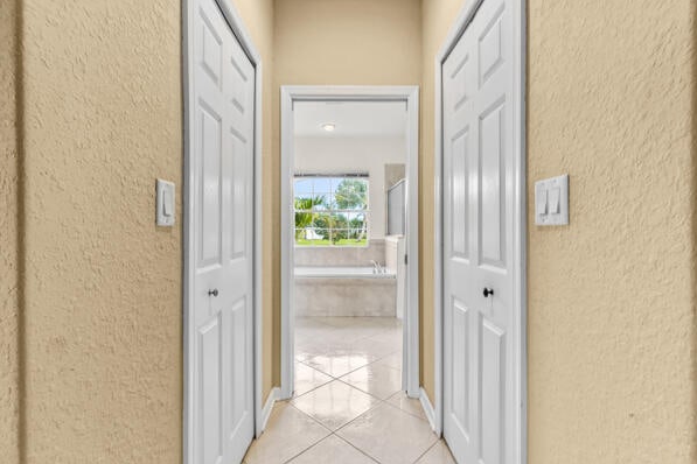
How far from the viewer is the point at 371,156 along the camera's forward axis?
509cm

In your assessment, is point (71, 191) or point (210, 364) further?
point (210, 364)

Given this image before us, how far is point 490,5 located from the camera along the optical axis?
3.96 ft

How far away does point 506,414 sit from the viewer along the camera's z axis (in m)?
1.11

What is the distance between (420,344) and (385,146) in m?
3.52

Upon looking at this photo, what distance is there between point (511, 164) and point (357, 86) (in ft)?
4.31

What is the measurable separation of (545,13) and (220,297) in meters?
1.32

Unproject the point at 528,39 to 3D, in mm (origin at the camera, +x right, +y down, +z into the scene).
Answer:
(487, -524, 959)

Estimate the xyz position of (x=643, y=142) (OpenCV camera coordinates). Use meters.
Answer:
(0.50, -0.15, 0.60)

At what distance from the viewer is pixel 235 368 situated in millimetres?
1477

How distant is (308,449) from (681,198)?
1684 millimetres

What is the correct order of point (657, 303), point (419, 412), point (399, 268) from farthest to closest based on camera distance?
point (399, 268)
point (419, 412)
point (657, 303)

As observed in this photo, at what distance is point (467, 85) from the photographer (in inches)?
56.3

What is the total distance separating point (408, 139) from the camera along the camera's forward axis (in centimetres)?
212

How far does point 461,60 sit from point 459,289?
0.97 metres

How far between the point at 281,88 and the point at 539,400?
6.37 ft

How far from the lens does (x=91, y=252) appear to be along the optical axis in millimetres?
671

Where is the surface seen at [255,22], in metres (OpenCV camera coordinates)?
(-0.46, -1.02, 1.73)

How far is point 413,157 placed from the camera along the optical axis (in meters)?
2.09

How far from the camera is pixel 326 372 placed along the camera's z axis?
2.50m

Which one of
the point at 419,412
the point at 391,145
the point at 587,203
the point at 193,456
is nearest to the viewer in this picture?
the point at 587,203

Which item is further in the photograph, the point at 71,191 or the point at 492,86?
the point at 492,86

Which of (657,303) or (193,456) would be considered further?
(193,456)
